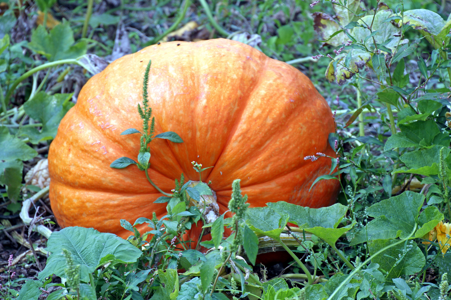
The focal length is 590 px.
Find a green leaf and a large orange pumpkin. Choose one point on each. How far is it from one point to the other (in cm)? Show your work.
Green leaf: at (85, 250), depth ≈ 99.5 cm
Large orange pumpkin: at (210, 126), depth ≈ 118.0 cm
Offset in the image plane ≈ 30.2 cm
Depth offset = 118.0 - 99.5 = 18.5 cm
Distance = √(offset in the image plane² + depth offset²) = √(30.2² + 18.5²) = 35.4 cm
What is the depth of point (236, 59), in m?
1.260
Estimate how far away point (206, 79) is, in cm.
120.8
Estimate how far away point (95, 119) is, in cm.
122.2
